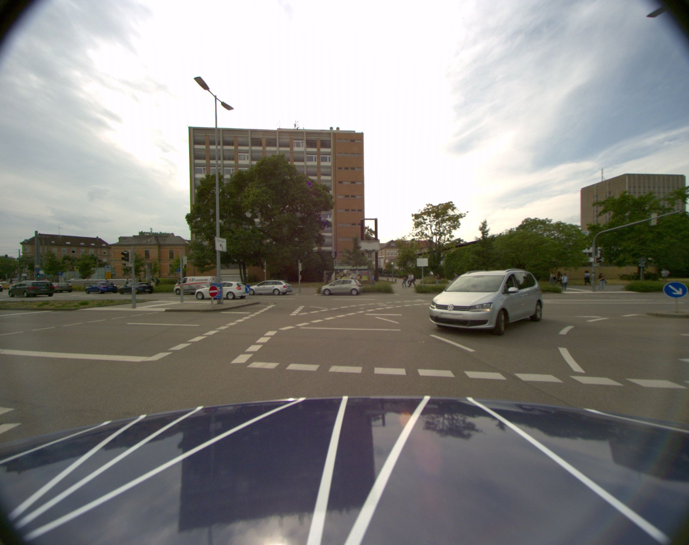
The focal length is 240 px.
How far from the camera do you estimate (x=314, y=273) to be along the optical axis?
1628 inches

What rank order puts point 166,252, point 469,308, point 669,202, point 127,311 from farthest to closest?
point 166,252 → point 669,202 → point 127,311 → point 469,308

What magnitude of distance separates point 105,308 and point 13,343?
9591 mm

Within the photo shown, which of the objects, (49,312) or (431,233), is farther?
(431,233)

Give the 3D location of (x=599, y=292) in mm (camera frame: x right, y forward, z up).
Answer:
(22492, 21448, -1503)

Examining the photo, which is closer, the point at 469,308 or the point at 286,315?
the point at 469,308

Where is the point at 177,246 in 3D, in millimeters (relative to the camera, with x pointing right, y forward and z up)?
(-48894, 70277, 8429)

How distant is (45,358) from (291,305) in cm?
1024

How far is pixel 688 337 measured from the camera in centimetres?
616

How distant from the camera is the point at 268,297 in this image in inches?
865

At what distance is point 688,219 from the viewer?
28274 mm

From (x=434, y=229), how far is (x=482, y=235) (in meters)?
35.3

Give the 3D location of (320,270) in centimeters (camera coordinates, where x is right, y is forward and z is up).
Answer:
(-442, 4185, 83)

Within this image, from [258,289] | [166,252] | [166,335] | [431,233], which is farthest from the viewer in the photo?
[166,252]

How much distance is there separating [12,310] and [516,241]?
1653 inches

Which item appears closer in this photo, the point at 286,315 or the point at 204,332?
the point at 204,332

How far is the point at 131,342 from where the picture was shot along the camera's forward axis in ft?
21.3

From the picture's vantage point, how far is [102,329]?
27.8 feet

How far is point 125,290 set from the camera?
28.7 m

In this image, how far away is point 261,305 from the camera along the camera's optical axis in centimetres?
1479

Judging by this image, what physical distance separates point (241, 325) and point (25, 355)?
4.84 m

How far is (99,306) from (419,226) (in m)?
48.2

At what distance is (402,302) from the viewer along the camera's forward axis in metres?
16.0
